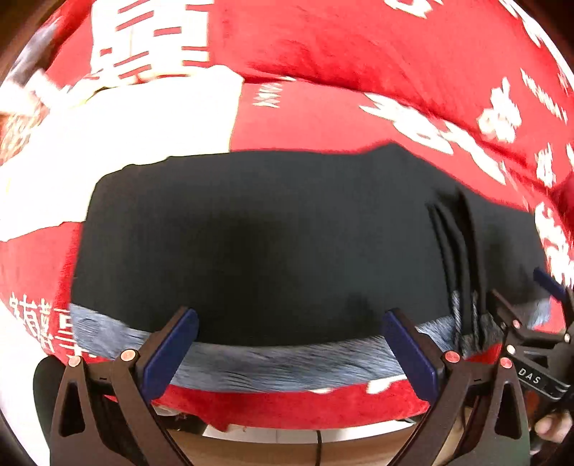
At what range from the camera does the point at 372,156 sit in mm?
187

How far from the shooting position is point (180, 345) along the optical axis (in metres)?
0.087

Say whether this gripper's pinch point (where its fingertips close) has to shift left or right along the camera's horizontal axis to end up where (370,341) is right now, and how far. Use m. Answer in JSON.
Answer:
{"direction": "right", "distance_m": 0.053}

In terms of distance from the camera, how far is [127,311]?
4.65 inches

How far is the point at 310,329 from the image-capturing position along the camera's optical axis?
0.413ft

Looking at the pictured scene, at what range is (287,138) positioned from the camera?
0.779 feet

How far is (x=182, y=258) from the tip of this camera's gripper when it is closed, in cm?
7.6

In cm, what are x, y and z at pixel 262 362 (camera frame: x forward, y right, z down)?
(11.8, -1.5, 7.2)

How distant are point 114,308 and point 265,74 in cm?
44.7

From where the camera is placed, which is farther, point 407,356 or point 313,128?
point 313,128

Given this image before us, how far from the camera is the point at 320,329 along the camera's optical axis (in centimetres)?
12.7

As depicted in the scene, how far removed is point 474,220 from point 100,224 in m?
0.325

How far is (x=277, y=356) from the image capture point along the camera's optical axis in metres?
0.120

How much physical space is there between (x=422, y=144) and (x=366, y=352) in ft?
1.041

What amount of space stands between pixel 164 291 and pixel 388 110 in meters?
0.444

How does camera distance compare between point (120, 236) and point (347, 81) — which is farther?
point (347, 81)

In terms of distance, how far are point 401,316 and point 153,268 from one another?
15.6 cm

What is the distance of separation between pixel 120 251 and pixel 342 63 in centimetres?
45.0

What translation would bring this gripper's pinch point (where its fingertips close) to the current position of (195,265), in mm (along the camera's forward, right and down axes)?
(5, -61, -21)

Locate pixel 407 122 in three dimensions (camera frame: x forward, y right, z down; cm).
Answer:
(31.6, 21.8, -22.0)

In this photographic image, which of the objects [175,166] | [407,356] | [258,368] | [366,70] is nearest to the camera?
[407,356]

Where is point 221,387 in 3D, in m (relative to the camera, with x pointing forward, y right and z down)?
(0.118, -0.044, 0.095)

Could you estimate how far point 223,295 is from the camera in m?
0.130

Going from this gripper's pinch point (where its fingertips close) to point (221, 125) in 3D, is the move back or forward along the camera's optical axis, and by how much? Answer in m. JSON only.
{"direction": "forward", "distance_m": 0.126}

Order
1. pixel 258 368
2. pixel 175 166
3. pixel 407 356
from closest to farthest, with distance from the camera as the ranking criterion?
pixel 407 356, pixel 258 368, pixel 175 166

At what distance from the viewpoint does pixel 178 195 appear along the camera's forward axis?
0.153 meters

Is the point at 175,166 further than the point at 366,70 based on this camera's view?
No
